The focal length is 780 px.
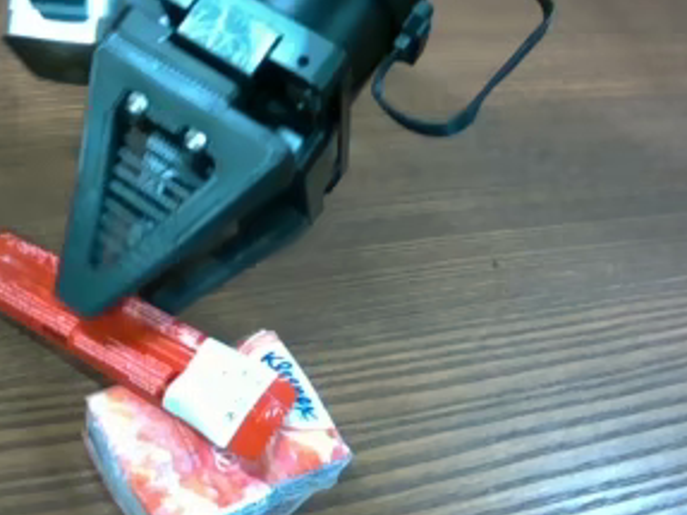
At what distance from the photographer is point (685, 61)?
522 mm

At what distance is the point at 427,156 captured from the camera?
0.394 m

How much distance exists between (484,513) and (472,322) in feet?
0.273

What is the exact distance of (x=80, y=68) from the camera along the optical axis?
0.297m

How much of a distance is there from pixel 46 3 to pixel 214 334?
13.2cm

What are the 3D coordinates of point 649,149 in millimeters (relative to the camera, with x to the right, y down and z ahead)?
(158, -56, 456)

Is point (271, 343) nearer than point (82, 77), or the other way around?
point (271, 343)

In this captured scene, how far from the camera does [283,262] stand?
0.325m

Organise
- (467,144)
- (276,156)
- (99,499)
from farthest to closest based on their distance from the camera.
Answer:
(467,144) > (99,499) > (276,156)

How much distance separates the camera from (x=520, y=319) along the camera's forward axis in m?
0.350

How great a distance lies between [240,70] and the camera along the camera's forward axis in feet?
0.709

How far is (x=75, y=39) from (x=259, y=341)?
12.6 cm

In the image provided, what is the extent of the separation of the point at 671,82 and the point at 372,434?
0.320 metres

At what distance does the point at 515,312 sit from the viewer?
352 mm

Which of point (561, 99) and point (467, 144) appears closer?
point (467, 144)

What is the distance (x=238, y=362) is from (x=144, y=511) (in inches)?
2.15

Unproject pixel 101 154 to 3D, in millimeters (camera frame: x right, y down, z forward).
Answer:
(-70, -30, 219)

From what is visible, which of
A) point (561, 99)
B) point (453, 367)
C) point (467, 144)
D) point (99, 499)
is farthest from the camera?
point (561, 99)

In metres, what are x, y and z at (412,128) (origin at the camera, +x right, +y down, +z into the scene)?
(0.032, -0.063, 0.403)

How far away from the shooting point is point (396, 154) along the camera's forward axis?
1.274 feet

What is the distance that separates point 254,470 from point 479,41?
1.032 feet

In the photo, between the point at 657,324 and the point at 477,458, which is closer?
the point at 477,458

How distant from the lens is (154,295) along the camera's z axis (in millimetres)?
267
